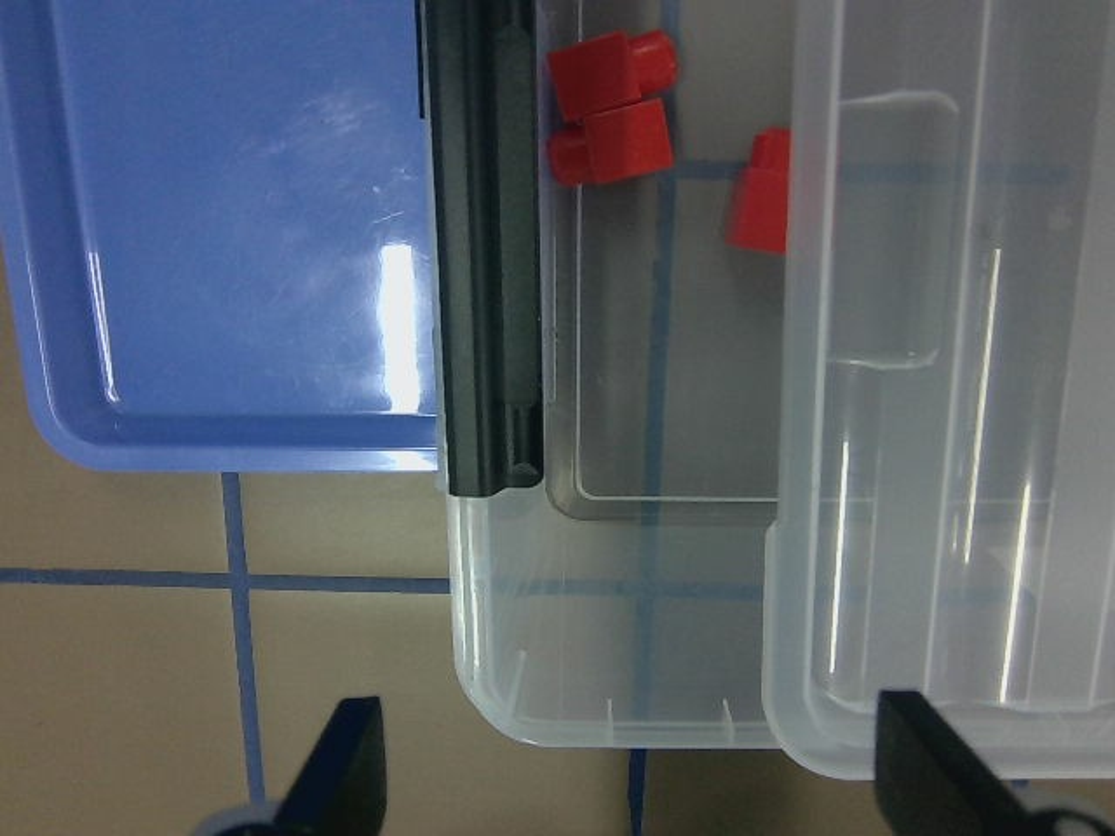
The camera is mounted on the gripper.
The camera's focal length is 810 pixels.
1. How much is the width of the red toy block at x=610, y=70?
1.2 inches.
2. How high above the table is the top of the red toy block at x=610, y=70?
1.5 inches.
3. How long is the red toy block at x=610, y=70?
2.3 inches.
